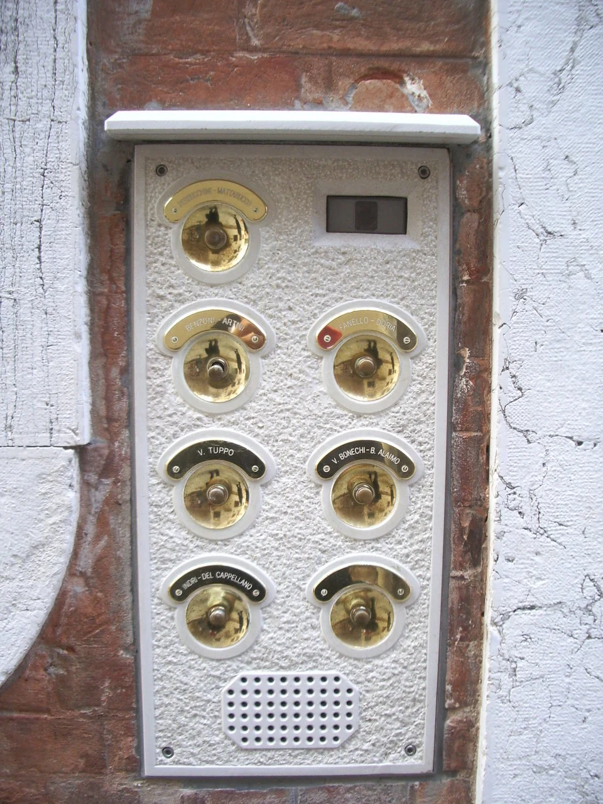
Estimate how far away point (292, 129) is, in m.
0.65
